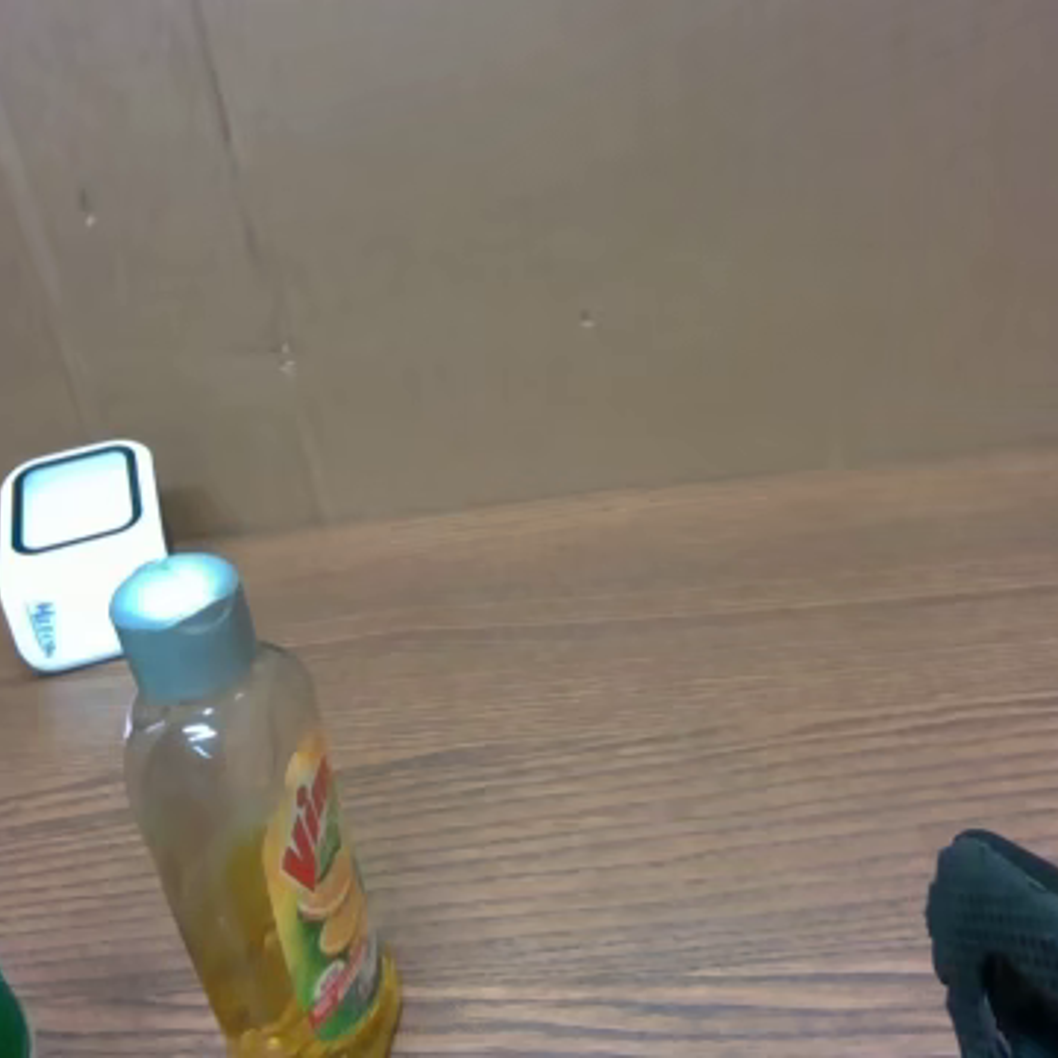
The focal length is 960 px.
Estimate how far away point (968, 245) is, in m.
0.56
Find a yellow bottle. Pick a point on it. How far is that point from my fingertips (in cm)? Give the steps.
Where the fingertips would meet: pixel (474, 875), depth ≈ 9.5 cm
Yellow bottle: pixel (227, 747), depth ≈ 22.8 cm
Forward = object depth - fingertip depth = 22.8 - 9.5 = 13.3 cm
Right of the fingertips ≈ -5.9 cm
Down from the fingertips ≈ 1.8 cm
Total distance = sqrt(forward^2 + right^2 + down^2) = sqrt(13.3^2 + (-5.9)^2 + 1.8^2) = 14.7 cm
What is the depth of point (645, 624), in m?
0.48
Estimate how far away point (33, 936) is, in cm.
35.1
